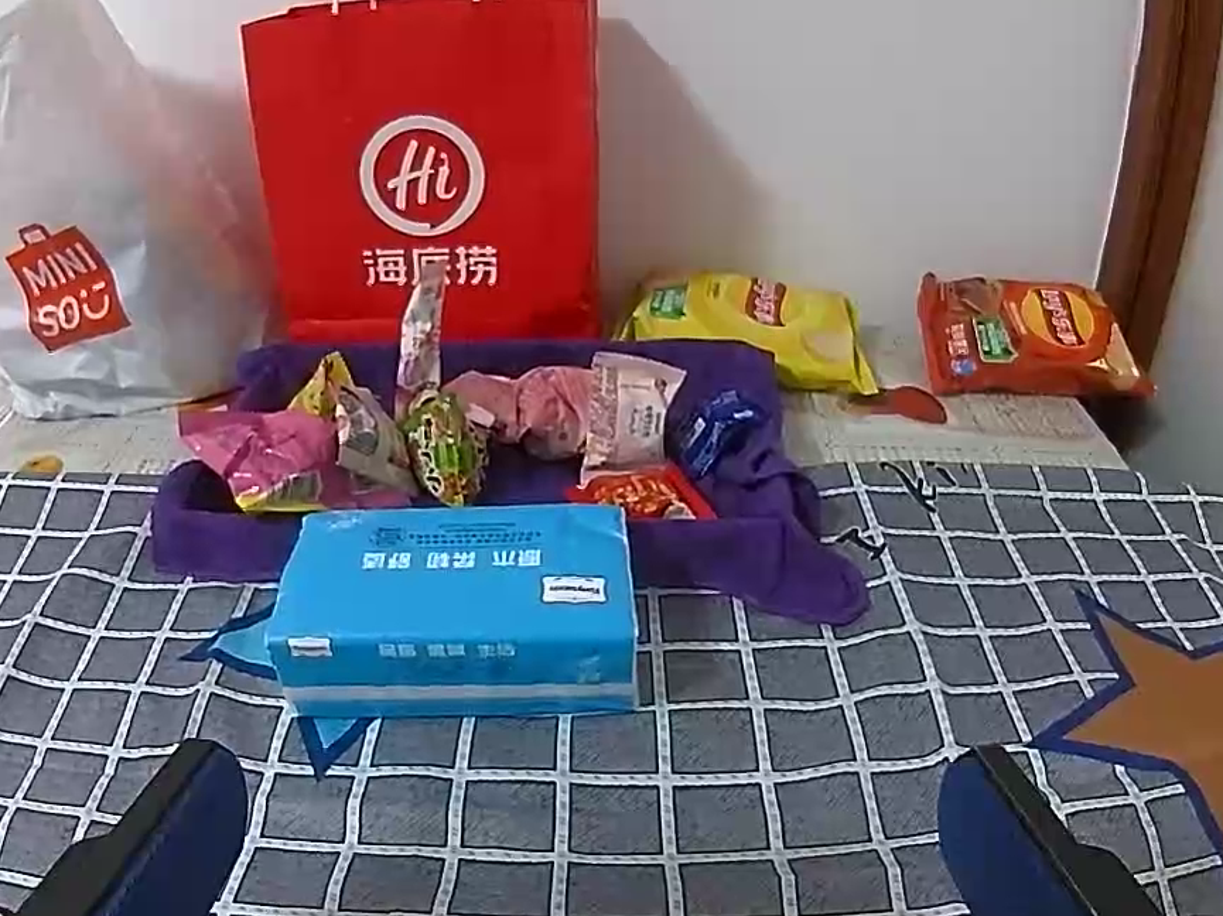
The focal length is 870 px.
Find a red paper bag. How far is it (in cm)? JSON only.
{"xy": [431, 122], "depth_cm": 51.2}
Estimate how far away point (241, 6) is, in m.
0.545
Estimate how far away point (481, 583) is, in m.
0.362
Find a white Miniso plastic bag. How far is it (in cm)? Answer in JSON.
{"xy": [101, 256], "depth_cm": 51.5}
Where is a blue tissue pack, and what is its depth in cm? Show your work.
Pixel: (400, 607)
Edges: (272, 614), (634, 606)
Size in the image = sqrt((634 - 272)^2 + (614 - 606)^2) = 362 px
Real size: about 15.3 cm
Depth = focal length * real size / size in the image = 870 * 15.3 / 362 = 36.8 cm
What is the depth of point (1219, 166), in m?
0.529
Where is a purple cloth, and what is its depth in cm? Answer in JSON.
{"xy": [761, 549], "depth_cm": 42.6}
